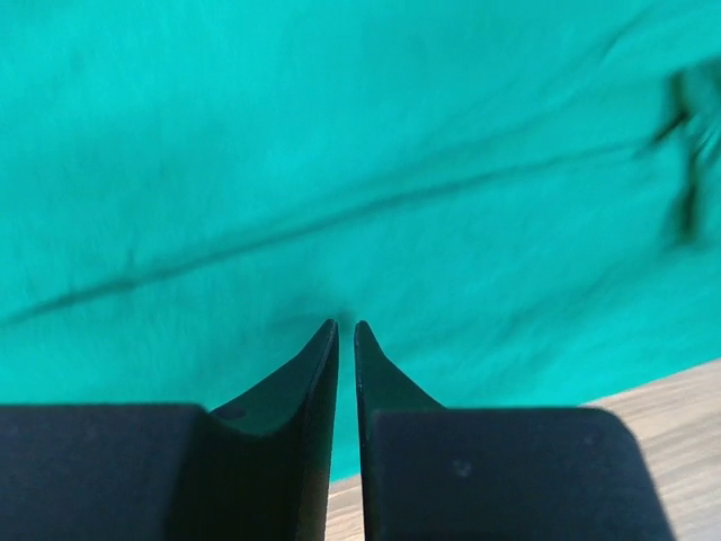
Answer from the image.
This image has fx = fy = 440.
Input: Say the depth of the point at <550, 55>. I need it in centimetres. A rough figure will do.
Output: 13
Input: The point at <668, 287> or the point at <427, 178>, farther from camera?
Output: point at <668, 287>
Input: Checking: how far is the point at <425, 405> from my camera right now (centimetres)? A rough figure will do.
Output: 8
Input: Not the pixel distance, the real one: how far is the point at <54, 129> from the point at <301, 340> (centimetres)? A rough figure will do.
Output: 10
